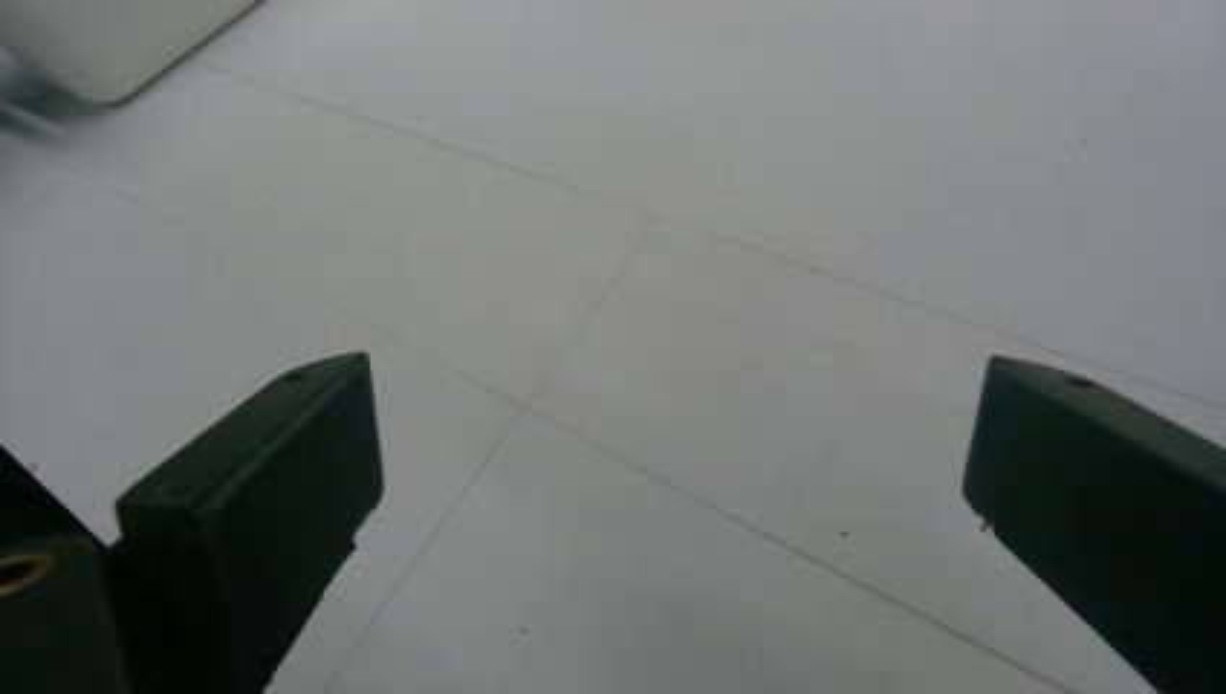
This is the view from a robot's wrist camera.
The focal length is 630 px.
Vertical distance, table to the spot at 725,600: 0 cm
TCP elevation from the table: 9 cm
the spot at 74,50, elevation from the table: 4 cm
